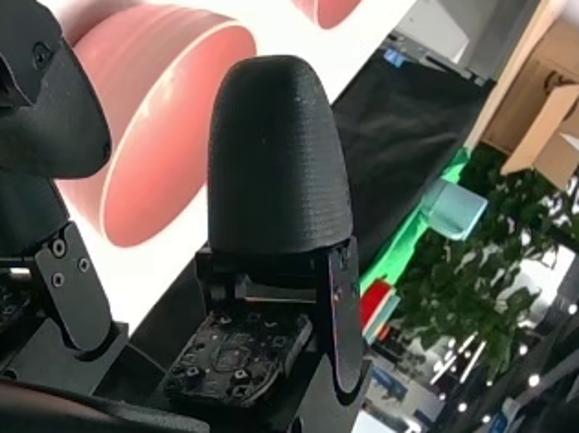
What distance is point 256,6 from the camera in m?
0.501

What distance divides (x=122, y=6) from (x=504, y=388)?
16.221 ft

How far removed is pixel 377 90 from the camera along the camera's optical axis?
119.9cm

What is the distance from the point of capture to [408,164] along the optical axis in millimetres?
1144

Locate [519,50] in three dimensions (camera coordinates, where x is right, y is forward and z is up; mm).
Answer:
(648, 2101, 466)

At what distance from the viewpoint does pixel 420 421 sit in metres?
5.051

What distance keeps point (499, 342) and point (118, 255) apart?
3.922 m

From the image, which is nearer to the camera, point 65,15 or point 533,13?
point 65,15

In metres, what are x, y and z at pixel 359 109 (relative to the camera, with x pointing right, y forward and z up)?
(0.110, 1.171, 0.168)

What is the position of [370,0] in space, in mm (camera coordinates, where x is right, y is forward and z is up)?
(79, 730, 210)

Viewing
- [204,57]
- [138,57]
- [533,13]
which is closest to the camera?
[138,57]

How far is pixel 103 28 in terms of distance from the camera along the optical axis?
0.325m

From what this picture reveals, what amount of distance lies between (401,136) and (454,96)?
0.452 ft

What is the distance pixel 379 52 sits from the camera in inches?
48.95

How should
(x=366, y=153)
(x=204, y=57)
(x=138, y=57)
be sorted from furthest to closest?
1. (x=366, y=153)
2. (x=204, y=57)
3. (x=138, y=57)

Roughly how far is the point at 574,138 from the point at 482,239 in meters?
1.510

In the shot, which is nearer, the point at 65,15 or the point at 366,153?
the point at 65,15

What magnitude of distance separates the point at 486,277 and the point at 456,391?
1385 mm

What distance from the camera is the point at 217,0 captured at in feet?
1.459

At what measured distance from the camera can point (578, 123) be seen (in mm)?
2362

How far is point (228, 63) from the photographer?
0.395 m

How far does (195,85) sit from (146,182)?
60 millimetres
